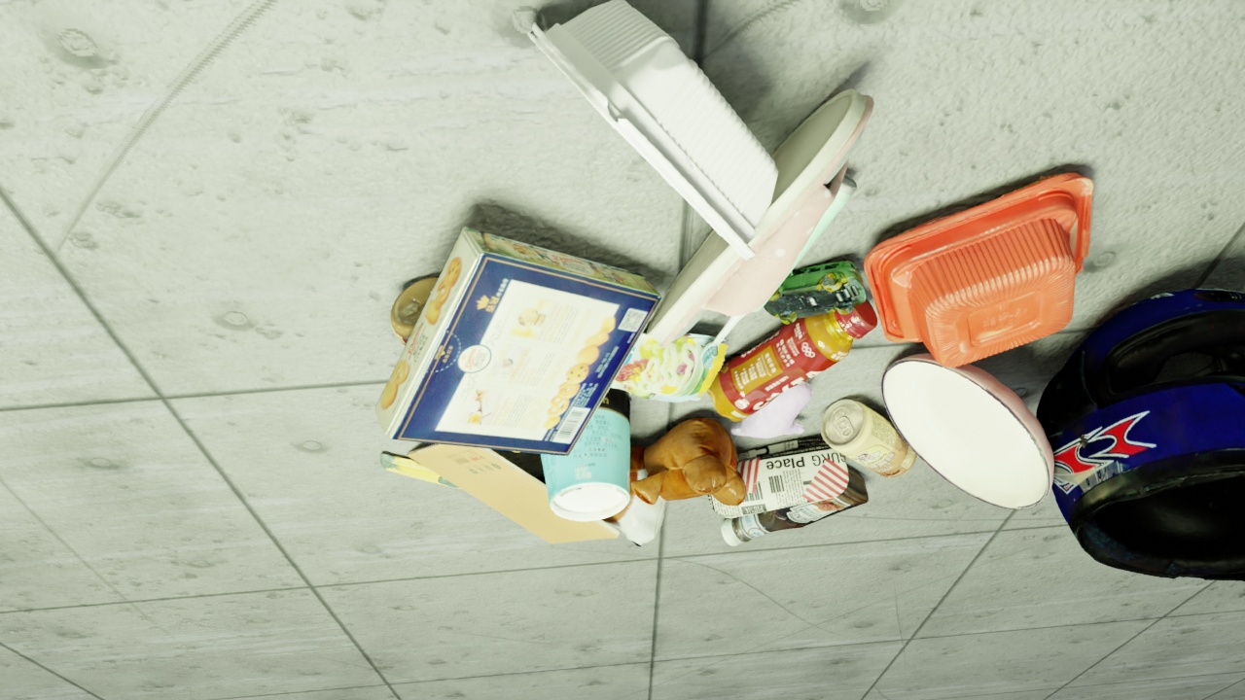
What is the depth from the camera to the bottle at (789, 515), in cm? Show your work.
Opposite edges: (724, 540), (864, 482)
Physical size across the view ≈ 19.4 cm
Apparent size = √((864 − 724)² + (540 − 482)²) = 152 px
Focal length ≈ 890 px
Depth = focal length × physical size ÷ apparent size = 890 × 19.4 ÷ 152 = 113.6 cm
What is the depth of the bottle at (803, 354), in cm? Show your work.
Opposite edges: (713, 403), (872, 307)
Physical size across the view ≈ 17.6 cm
Apparent size = √((872 − 713)² + (403 − 307)²) = 186 px
Depth = focal length × physical size ÷ apparent size = 890 × 17.6 ÷ 186 = 84.2 cm
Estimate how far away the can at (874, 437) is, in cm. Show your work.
Opposite edges: (825, 410), (910, 468)
Physical size across the view ≈ 11.4 cm
Apparent size = √((910 − 825)² + (468 − 410)²) = 103 px
Depth = focal length × physical size ÷ apparent size = 890 × 11.4 ÷ 103 = 98.5 cm
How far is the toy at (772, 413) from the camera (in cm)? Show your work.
Opposite edges: (733, 435), (809, 383)
Physical size across the view ≈ 9.7 cm
Apparent size = √((809 − 733)² + (435 − 383)²) = 92 px
Depth = focal length × physical size ÷ apparent size = 890 × 9.7 ÷ 92 = 93.8 cm
